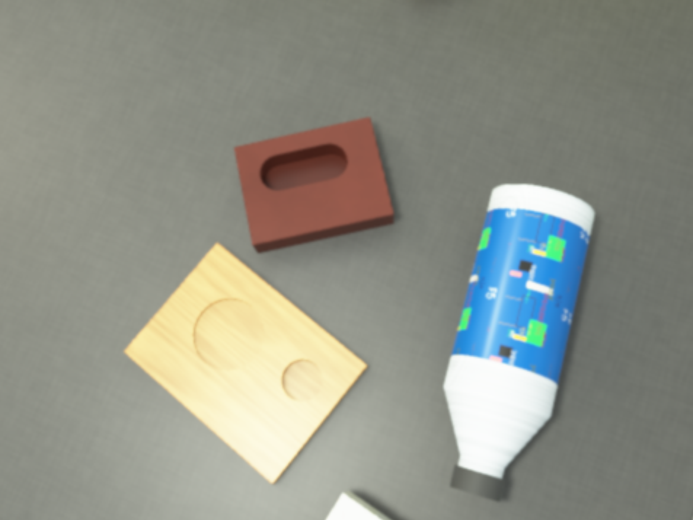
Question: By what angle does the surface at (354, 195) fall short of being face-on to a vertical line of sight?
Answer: 0°

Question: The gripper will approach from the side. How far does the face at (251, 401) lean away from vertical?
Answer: 90°

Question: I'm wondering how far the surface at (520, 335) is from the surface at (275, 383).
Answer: 160 mm

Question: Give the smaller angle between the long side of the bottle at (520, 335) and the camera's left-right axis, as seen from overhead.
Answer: 74°

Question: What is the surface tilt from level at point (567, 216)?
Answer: 24°

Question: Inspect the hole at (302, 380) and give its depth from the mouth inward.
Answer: 8 mm

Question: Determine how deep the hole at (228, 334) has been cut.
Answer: 4 mm

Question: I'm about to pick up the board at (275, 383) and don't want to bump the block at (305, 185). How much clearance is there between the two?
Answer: 12 mm

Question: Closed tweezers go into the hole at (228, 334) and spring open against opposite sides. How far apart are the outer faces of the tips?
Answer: 47 mm

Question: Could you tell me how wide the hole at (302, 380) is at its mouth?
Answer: 27 mm

